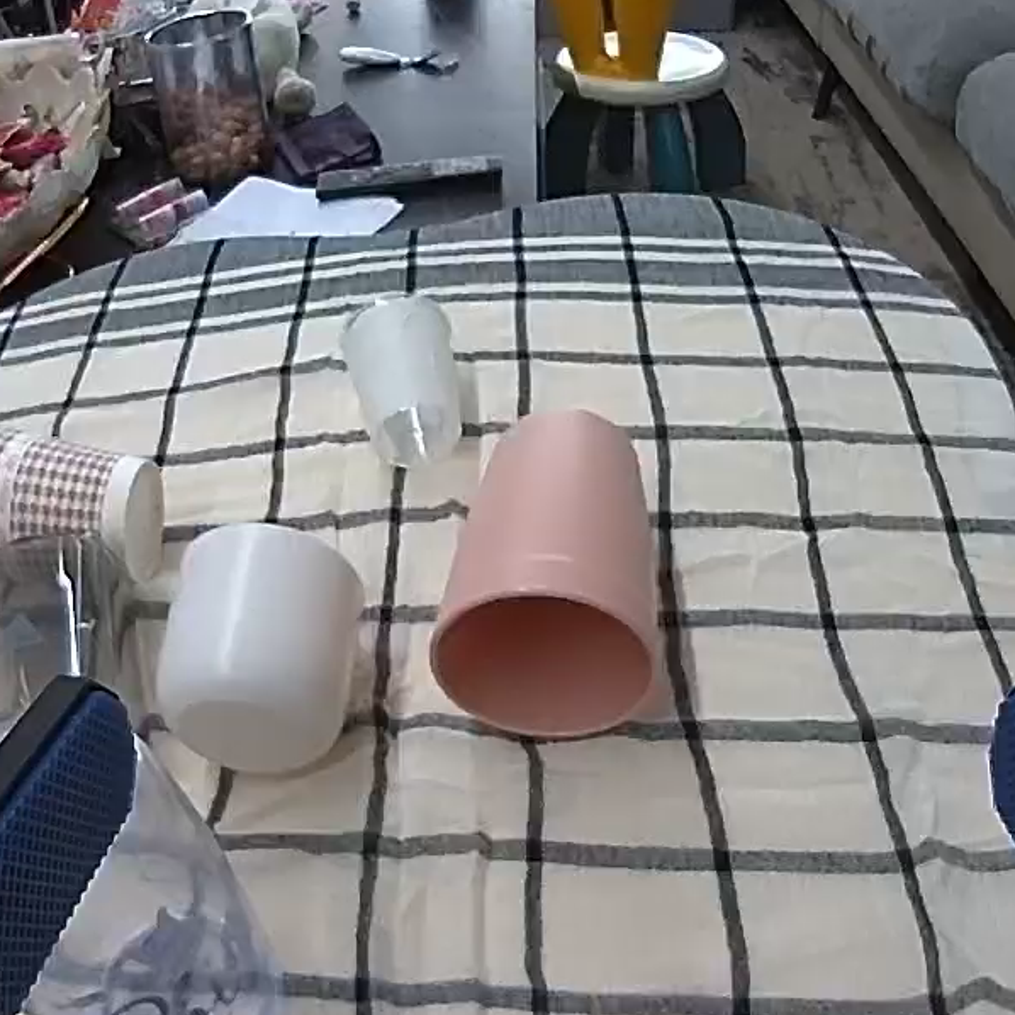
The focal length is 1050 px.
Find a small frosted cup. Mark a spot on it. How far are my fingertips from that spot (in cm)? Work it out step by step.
Where the fingertips would meet: pixel (571, 676), depth ≈ 12.9 cm
Small frosted cup: pixel (399, 375), depth ≈ 45.3 cm
Ahead = object depth − fingertip depth = 45.3 − 12.9 = 32.4 cm
Right of the fingertips ≈ -7.2 cm
Down from the fingertips ≈ -4.2 cm
Distance = √(ahead² + right² + down²) = √(32.4² + (-7.2)² + (-4.2)²) = 33.5 cm
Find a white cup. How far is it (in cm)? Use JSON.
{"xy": [269, 644], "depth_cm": 31.7}
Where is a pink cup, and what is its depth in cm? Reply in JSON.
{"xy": [549, 594], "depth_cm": 30.9}
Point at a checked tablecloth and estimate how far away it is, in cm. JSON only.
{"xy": [717, 1005], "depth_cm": 26.6}
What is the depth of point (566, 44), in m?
1.489
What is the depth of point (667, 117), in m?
1.514
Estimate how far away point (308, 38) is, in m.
1.234
